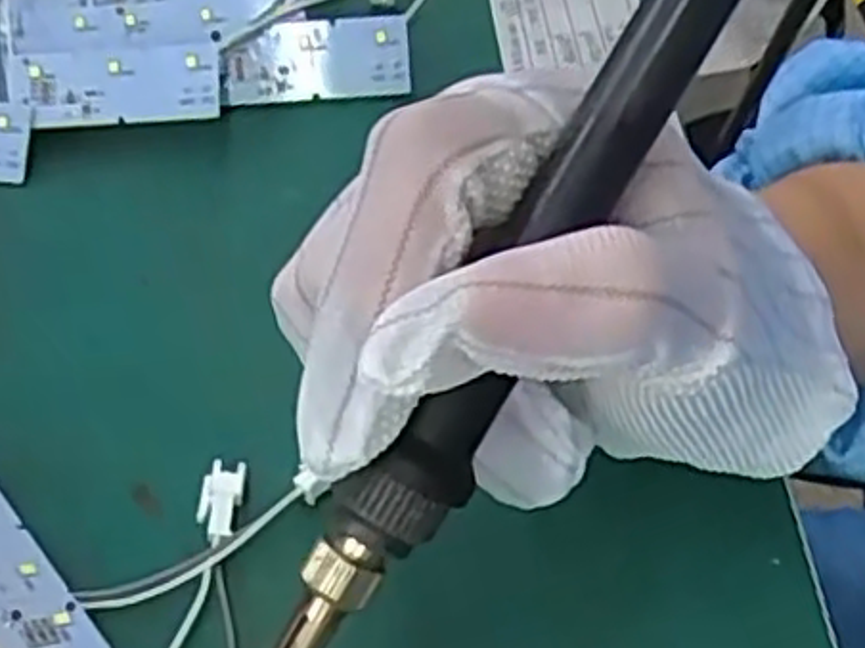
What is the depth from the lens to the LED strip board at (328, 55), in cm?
36.1
